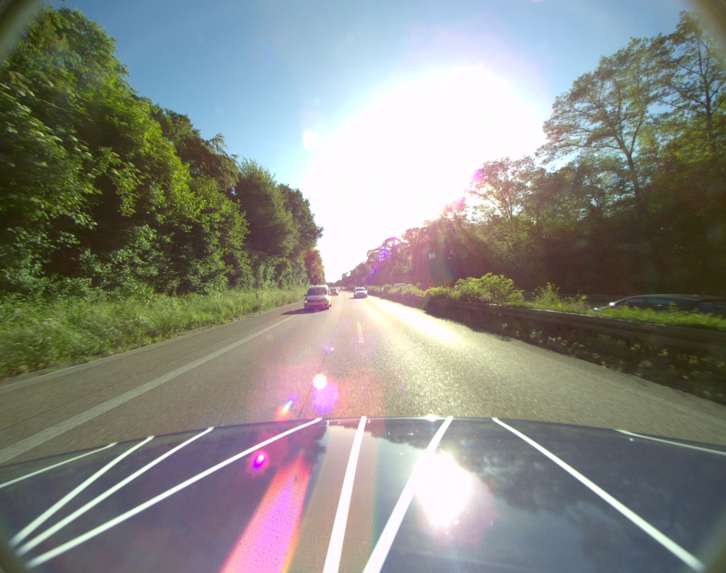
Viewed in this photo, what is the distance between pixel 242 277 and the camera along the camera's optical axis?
24287mm

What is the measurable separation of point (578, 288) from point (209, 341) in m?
30.4

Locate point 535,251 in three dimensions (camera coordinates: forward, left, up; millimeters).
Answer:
(30142, -20242, 4481)

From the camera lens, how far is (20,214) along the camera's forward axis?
302 inches

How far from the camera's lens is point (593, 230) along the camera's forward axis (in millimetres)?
23018

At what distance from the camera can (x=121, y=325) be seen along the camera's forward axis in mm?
7890

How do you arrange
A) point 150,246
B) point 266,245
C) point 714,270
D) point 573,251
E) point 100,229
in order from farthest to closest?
point 266,245, point 573,251, point 714,270, point 150,246, point 100,229

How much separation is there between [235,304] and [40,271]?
7.73 metres

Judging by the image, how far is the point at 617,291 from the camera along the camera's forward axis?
2124 centimetres

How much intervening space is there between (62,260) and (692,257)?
108 feet

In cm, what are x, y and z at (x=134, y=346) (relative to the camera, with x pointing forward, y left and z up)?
(755, 680, -170)

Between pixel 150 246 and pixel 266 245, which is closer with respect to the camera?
pixel 150 246

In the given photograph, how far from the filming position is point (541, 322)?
662 cm

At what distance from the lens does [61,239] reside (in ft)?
30.7

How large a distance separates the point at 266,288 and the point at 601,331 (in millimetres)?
30513

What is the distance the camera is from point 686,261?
55.7 ft

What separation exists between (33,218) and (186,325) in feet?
17.5

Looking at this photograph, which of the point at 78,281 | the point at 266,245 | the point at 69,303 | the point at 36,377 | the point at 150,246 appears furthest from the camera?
the point at 266,245

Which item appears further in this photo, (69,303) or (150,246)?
(150,246)

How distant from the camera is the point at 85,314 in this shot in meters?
8.54

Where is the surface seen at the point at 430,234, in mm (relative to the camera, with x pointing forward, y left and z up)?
(60087, -15671, 12989)

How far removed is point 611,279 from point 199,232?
33.0 m

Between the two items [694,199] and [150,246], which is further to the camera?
[694,199]
